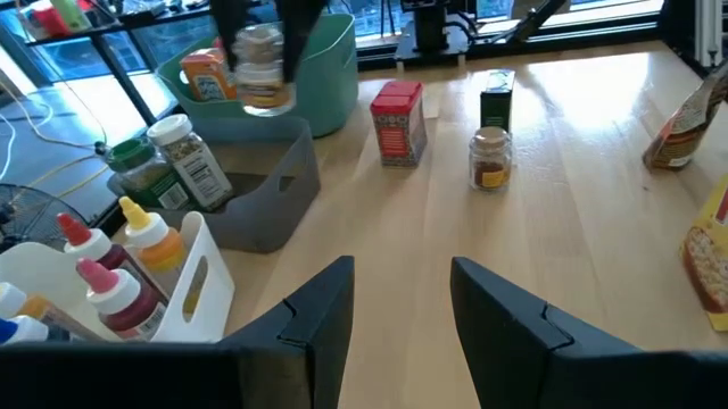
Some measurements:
Operator: If I want to set a napkin beside the jar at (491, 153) on the side away from the brown packet at (673, 147), which side of the jar is that in the image, right or left?
Robot: left
Operator: For a narrow frame that holds only half the photo, left or right, which half should go in so the jar is excluded?
Robot: left
